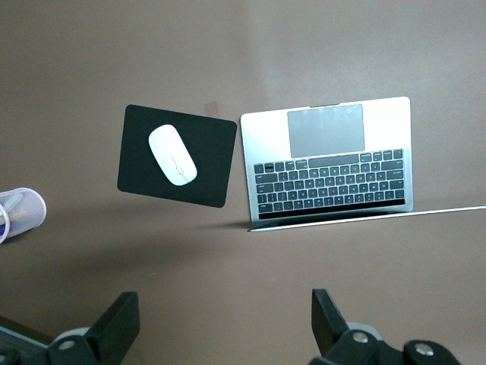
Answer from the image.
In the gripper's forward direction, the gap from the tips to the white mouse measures 368 mm.
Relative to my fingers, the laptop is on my right.
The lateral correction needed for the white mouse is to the left.
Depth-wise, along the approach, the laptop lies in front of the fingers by 381 mm.
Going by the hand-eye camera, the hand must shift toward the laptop up.
